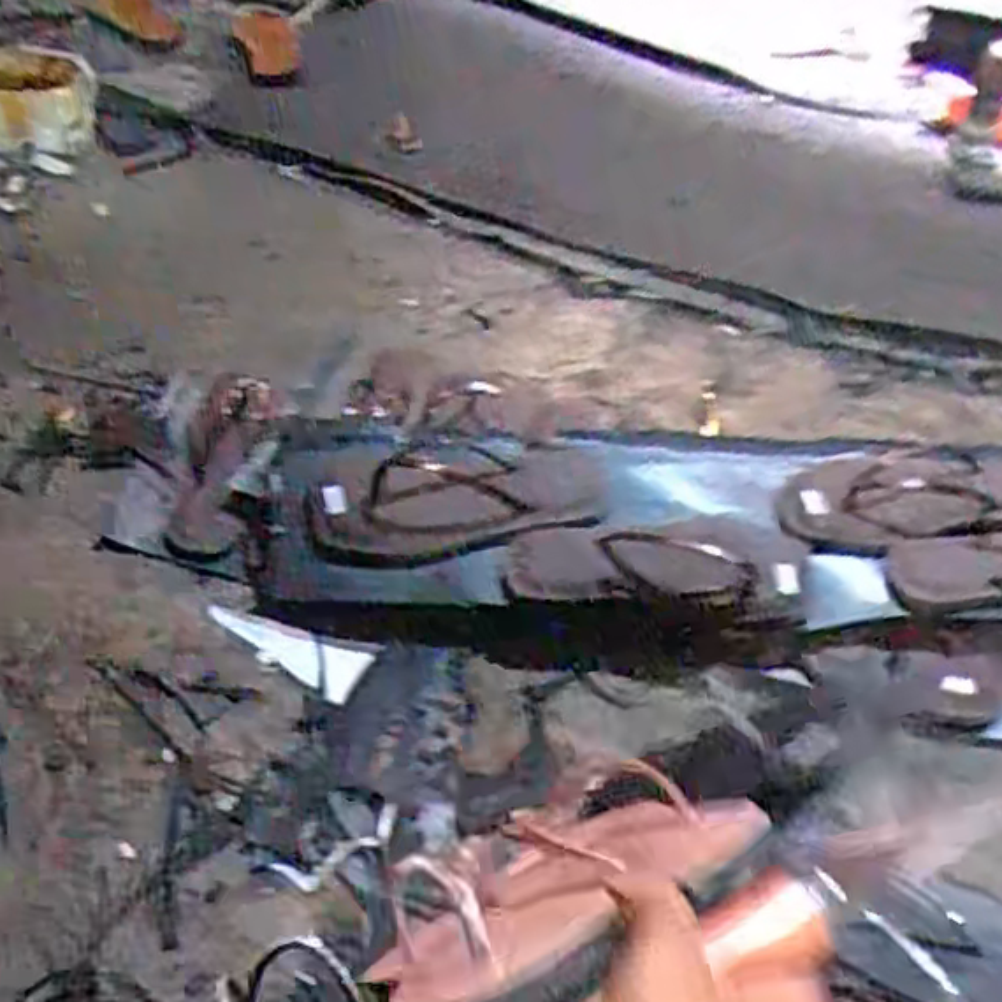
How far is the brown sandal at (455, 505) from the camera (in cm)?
91.3
